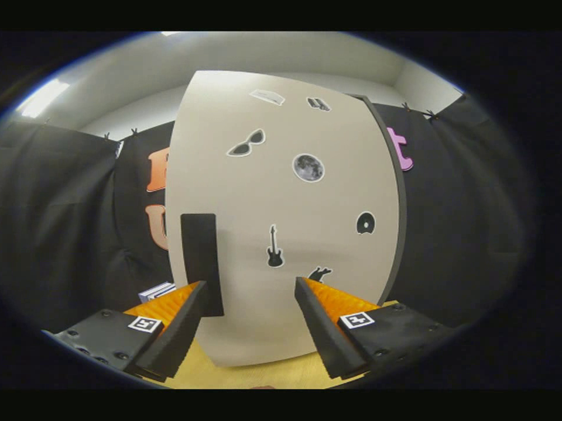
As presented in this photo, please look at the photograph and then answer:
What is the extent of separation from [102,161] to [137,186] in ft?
1.299

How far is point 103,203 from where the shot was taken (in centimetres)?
80.2

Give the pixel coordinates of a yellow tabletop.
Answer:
[246,375]

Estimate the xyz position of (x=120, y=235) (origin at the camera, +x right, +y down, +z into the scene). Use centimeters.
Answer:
(-95.0, 16.9, 84.6)

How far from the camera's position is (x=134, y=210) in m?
0.876

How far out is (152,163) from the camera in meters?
0.924

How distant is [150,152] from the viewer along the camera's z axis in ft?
3.086

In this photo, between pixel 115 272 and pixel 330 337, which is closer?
pixel 330 337

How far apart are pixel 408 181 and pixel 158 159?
136.5 centimetres

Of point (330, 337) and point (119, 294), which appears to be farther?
point (119, 294)

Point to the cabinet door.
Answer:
[281,216]

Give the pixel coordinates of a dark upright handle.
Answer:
(201,258)

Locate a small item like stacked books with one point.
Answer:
[156, 290]

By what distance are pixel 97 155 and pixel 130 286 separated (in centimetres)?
102.3

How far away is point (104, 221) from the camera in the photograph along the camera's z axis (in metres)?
0.786

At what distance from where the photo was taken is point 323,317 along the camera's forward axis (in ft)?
0.306

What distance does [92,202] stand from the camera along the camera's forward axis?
0.726 metres

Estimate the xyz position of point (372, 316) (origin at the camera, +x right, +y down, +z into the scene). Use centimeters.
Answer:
(5.2, 6.3, 8.0)

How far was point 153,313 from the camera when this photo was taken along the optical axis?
7.8 cm
